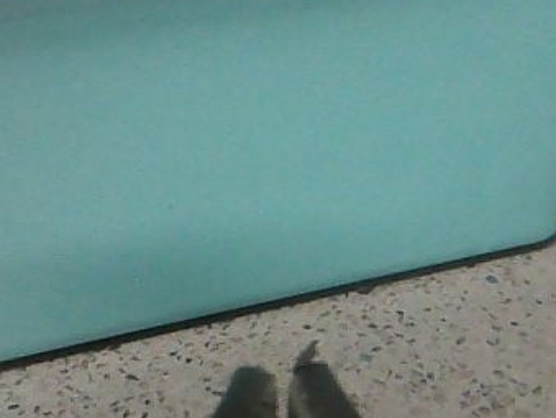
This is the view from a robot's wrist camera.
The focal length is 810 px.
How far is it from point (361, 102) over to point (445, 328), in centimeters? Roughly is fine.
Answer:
6cm
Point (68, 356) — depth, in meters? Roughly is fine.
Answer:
0.20m
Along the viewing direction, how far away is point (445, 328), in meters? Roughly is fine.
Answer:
0.20m
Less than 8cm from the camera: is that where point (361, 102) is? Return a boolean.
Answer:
false
